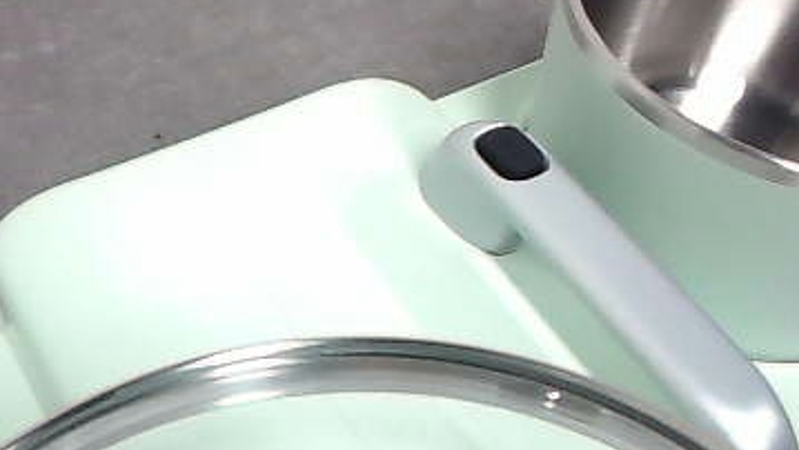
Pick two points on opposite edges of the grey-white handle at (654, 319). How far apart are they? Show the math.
True size ≈ 12.9 cm
Endpoints: (443, 143), (794, 435)
Apparent size = sqrt((794 - 443)^2 + (435 - 143)^2) = 457 px
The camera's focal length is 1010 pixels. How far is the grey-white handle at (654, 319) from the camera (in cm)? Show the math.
Depth = focal length * true size / apparent size = 1010 * 12.9 / 457 = 28.5 cm
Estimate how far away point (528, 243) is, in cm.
30.3
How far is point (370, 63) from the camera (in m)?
0.497
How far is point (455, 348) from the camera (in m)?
0.186
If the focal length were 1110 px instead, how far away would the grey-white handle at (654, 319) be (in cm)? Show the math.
Depth = focal length * true size / apparent size = 1110 * 12.9 / 457 = 31.3 cm
